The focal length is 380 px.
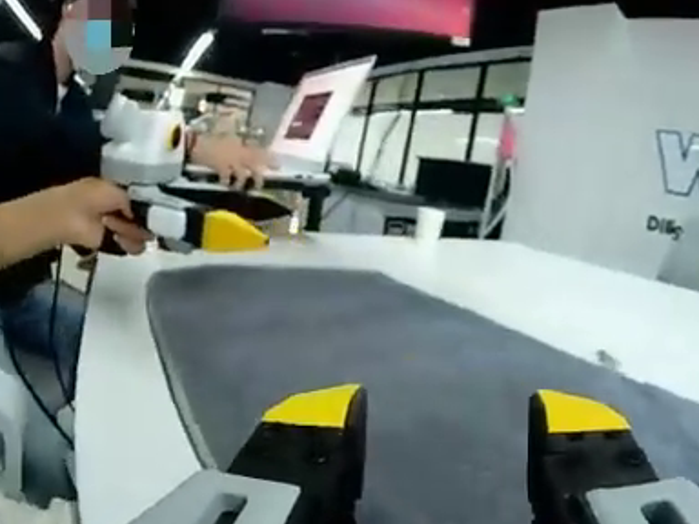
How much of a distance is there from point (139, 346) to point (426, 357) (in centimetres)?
23.5

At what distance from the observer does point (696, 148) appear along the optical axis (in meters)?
1.658

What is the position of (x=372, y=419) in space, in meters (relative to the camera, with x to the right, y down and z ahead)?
(0.010, 0.098, 0.225)

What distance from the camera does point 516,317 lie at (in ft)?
1.460

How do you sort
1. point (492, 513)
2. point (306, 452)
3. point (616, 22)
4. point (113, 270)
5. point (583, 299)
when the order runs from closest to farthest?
point (306, 452) → point (492, 513) → point (113, 270) → point (583, 299) → point (616, 22)

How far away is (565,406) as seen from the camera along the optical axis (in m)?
0.089

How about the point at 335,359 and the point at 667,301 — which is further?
the point at 667,301

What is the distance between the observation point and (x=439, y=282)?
580 millimetres

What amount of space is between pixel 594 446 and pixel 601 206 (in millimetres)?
2754

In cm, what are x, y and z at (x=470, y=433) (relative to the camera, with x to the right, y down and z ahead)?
(6.9, 10.9, 21.4)

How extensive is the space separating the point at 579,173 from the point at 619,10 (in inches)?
54.89

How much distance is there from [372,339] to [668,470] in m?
0.264

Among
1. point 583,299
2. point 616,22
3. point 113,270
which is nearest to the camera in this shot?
point 113,270

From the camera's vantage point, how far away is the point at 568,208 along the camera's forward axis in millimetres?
2399

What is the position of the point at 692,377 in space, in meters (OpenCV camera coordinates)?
(0.340, 0.137, 0.267)

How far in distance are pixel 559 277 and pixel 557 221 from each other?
6.710 feet

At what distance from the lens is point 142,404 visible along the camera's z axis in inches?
7.82

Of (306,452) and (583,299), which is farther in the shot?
(583,299)

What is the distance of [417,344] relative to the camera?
0.344 meters

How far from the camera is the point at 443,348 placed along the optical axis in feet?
1.119

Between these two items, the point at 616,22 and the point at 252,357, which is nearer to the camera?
the point at 252,357

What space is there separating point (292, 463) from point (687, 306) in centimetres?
83.5

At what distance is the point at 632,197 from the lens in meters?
2.054
